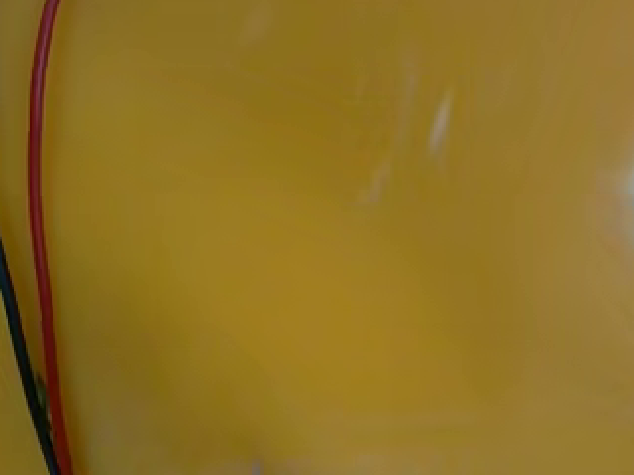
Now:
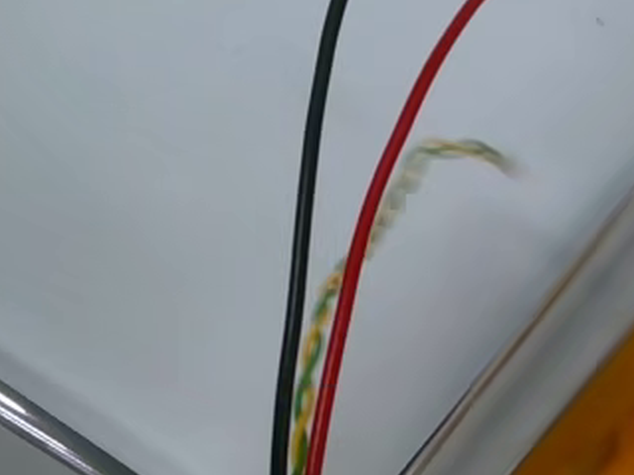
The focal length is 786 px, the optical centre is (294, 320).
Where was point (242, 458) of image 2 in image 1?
out of view
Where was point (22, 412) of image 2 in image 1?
out of view
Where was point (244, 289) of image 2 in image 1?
out of view
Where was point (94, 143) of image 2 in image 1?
out of view
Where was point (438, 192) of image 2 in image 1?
out of view
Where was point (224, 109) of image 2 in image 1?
out of view
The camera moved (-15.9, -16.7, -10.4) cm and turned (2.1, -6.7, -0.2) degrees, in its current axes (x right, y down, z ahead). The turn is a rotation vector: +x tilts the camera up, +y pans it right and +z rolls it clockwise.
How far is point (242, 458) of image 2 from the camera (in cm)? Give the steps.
Same point in image 1: out of view, so can't triangulate
Depth by eye ≈ 21.7 cm
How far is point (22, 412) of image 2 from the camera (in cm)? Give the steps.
Same point in image 1: out of view, so can't triangulate
Depth by eye ≈ 22.3 cm
